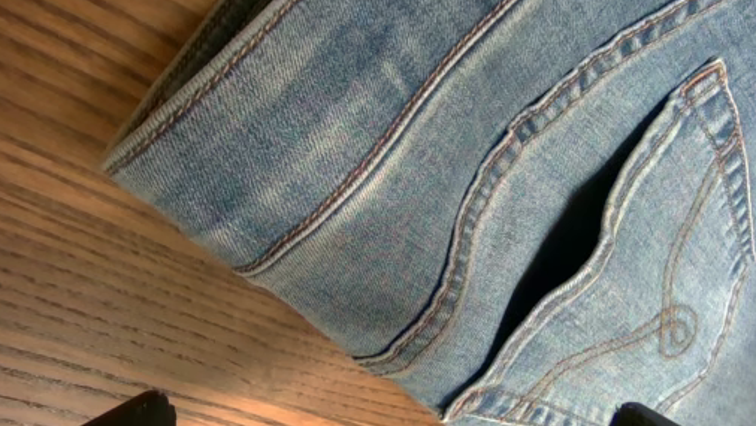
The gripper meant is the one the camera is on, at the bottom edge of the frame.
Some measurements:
Lateral offset, tool tip to the back pocket? Tell me briefly.
=> Something like 84 millimeters right.
Lateral offset, tool tip to the denim? Tell me briefly.
=> Something like 42 millimeters right.
Given the gripper's current pointing direction, how far ahead of the fingertips is the denim? Tell me briefly.
=> 73 millimeters from the fingertips.
